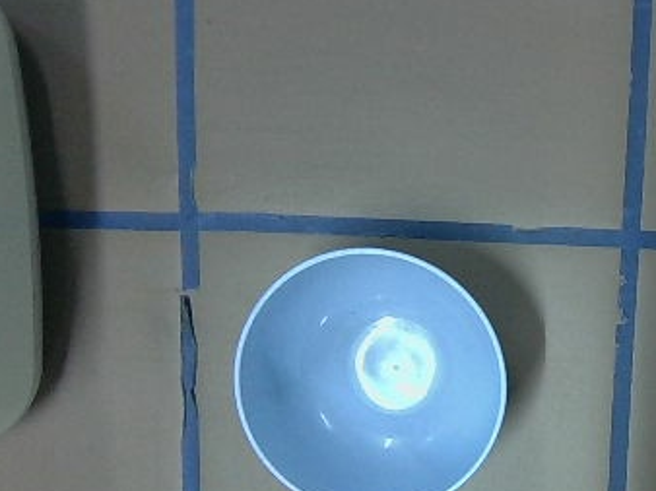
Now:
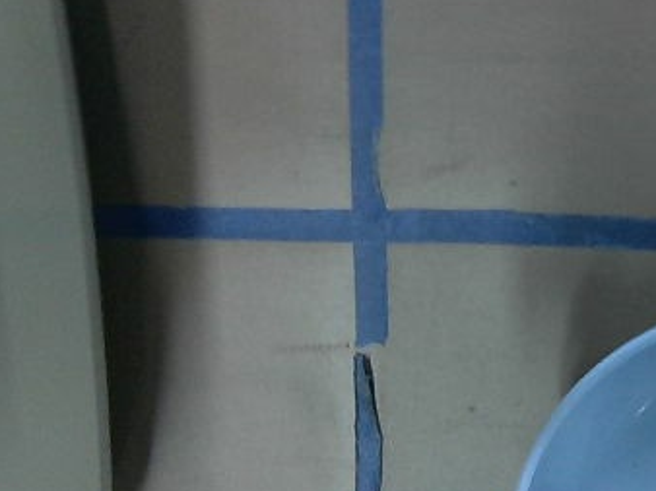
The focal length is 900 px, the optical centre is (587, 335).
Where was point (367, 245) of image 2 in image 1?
[188, 232]
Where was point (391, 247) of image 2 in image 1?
[200, 233]
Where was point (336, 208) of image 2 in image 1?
[171, 212]
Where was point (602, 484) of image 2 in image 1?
[310, 364]
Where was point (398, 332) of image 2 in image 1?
[206, 282]
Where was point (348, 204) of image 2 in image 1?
[177, 209]
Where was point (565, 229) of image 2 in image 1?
[296, 223]
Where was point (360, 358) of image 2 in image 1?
[183, 297]
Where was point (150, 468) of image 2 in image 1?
[65, 363]
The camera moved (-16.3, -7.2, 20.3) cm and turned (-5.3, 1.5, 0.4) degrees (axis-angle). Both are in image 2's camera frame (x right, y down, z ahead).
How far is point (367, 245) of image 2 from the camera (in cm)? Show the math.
Same point in image 1: (188, 232)
Lens distortion: small
With the camera's turn undone = (188, 232) rotated by (5.3, -1.5, -0.4) degrees = (152, 148)
Parallax in x = 152 - 367 = -215 px
Pixels from centre = 152 - 587 = -435 px
Depth = (focal length * move right - pixels from centre * move ahead) / parallax = (900 * (-16.3) - (-435) * 20.3) / (-215) = (-14670 - (-8830.5)) / (-215) = -5839.5 / (-215) = 27.2 cm
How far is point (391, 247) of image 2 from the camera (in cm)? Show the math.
Same point in image 1: (200, 233)
Lens distortion: small
With the camera's turn undone = (200, 233) rotated by (5.3, -1.5, -0.4) degrees = (165, 149)
Parallax in x = 165 - 391 = -226 px
Pixels from centre = 165 - 587 = -422 px
Depth = (focal length * move right - pixels from centre * move ahead) / parallax = (900 * (-16.3) - (-422) * 20.3) / (-226) = (-14670 - (-8566.6)) / (-226) = -6103.4 / (-226) = 27.0 cm
